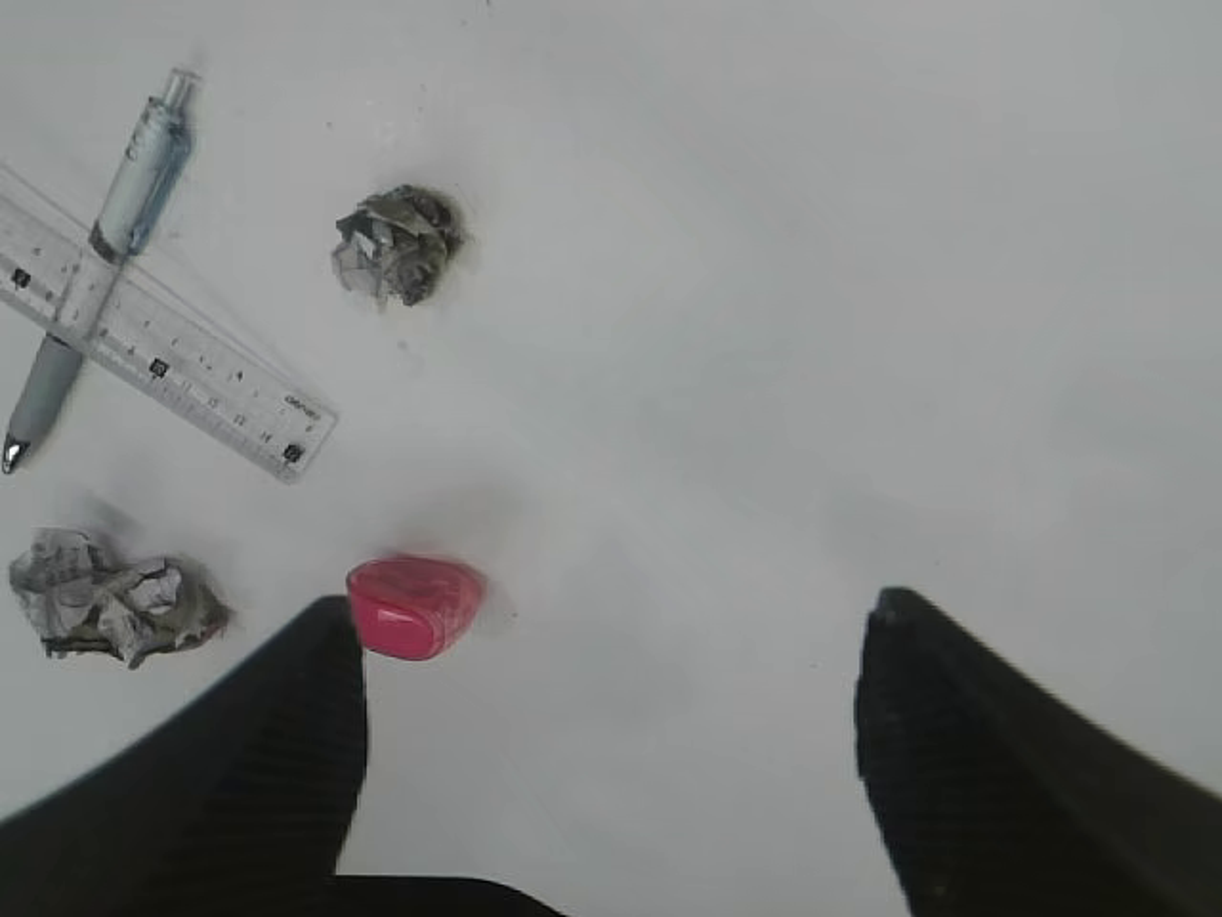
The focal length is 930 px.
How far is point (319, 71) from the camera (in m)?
0.29
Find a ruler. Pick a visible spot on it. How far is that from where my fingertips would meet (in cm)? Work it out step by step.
Where the fingertips would meet: at (605, 619), depth ≈ 12.1 cm
Ruler: at (149, 342), depth ≈ 31.1 cm
Forward = object depth - fingertip depth = 31.1 - 12.1 = 19.0 cm
Right of the fingertips ≈ -15.2 cm
Down from the fingertips ≈ -5.2 cm
Total distance = sqrt(forward^2 + right^2 + down^2) = sqrt(19.0^2 + (-15.2)^2 + (-5.2)^2) = 24.9 cm
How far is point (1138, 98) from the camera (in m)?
0.26
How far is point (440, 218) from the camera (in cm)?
28.5
